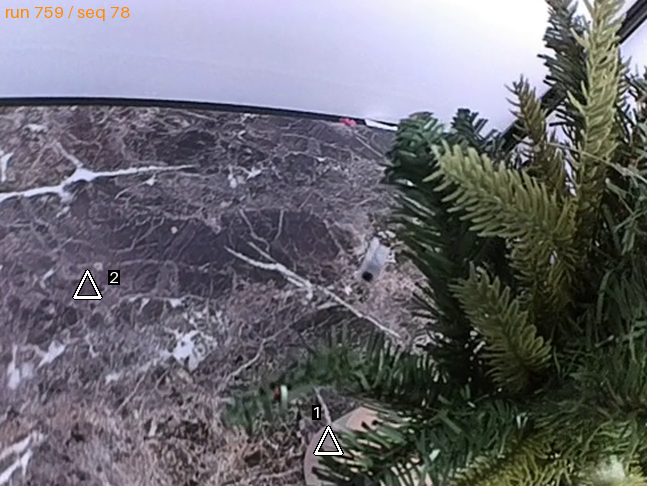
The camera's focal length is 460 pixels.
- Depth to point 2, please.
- 27.9 centimeters
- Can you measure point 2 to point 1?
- 19.9 centimeters
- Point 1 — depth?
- 30.3 centimeters
